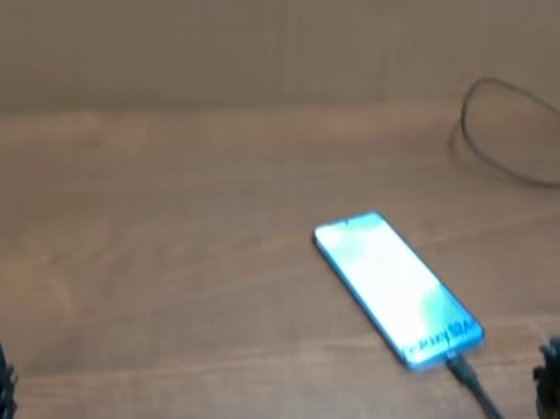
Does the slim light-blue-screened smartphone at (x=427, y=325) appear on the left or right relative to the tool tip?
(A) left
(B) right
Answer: (B)
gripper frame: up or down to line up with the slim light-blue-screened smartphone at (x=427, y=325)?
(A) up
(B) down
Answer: (B)
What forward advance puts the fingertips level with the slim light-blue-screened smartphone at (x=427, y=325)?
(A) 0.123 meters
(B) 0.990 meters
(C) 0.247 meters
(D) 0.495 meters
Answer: (C)
